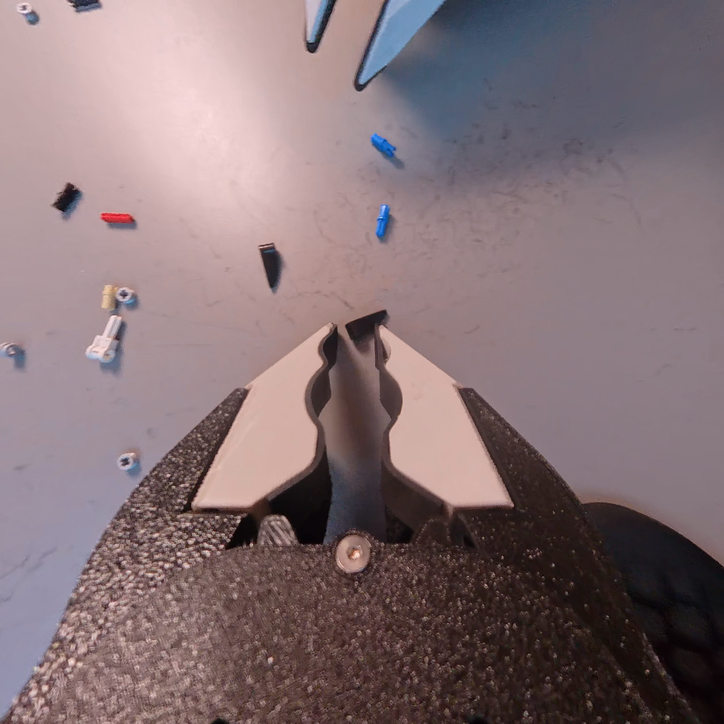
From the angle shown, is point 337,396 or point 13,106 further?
point 13,106

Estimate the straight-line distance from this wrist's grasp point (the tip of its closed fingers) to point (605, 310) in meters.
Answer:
0.124

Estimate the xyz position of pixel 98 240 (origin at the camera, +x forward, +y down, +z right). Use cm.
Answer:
(16.3, -6.5, -14.1)

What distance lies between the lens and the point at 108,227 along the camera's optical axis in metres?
0.163

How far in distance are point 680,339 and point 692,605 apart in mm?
116

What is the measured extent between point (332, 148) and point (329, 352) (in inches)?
4.98

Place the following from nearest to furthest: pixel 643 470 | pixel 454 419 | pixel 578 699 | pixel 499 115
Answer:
pixel 578 699 < pixel 454 419 < pixel 643 470 < pixel 499 115

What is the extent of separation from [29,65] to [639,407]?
38.1cm

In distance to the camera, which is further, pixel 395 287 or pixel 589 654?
pixel 395 287

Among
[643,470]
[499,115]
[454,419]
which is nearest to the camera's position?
[454,419]

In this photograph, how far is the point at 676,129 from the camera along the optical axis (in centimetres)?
16.6

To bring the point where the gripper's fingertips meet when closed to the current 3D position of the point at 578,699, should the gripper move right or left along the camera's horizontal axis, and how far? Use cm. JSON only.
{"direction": "right", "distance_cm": 2.7}

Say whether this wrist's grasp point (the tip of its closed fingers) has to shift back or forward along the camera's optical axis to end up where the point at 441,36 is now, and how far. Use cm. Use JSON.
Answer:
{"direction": "forward", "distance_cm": 2.3}

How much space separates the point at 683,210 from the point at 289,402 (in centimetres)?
22.3

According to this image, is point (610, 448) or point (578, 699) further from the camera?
point (610, 448)

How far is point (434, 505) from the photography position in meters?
0.066

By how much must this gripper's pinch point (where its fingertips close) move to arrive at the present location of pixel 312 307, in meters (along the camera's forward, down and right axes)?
(0.005, -0.014, -0.026)

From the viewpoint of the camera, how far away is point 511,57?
173 millimetres

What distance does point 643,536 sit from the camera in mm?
126

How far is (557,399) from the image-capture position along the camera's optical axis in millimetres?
149

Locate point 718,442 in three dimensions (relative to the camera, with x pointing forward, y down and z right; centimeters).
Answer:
(14.5, 3.9, 17.0)

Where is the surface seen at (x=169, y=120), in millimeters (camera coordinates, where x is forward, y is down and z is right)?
(171, -136, -108)

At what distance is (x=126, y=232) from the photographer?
0.535 ft

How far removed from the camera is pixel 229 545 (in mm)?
57

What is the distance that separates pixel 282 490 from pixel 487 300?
136mm

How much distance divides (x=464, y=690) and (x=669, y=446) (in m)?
0.171

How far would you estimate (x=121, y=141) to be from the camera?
0.556 ft
